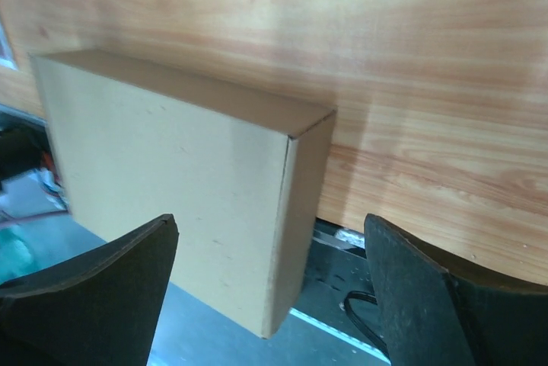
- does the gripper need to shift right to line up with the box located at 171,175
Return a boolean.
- false
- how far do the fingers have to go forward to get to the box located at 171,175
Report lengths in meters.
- about 0.076 m
